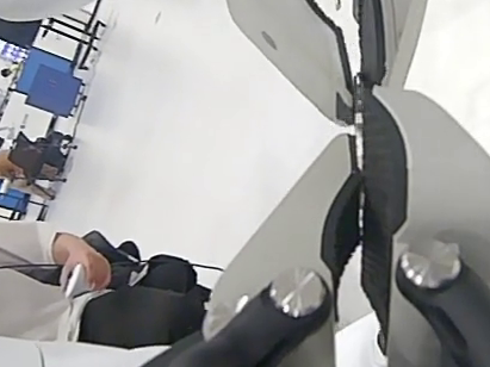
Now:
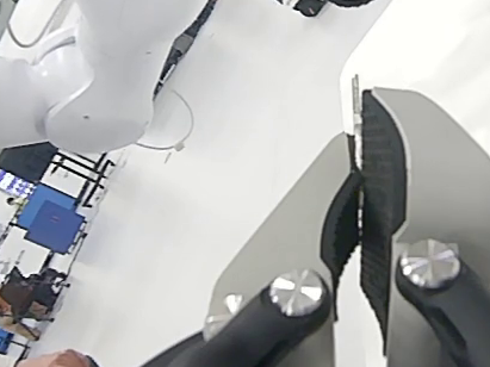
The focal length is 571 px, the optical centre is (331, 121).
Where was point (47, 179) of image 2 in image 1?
[39, 43]
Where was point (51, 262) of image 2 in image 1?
[56, 125]
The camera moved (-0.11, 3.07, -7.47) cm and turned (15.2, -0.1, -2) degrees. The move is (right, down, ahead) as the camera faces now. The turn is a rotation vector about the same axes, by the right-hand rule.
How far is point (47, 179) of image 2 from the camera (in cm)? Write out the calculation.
In image 1: (39, 43)
Lens distortion: too large to triangulate
Estimated depth ~ 482.5 cm
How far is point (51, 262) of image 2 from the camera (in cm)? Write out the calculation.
In image 1: (56, 125)
Lens distortion: too large to triangulate
Estimated depth ~ 477.4 cm
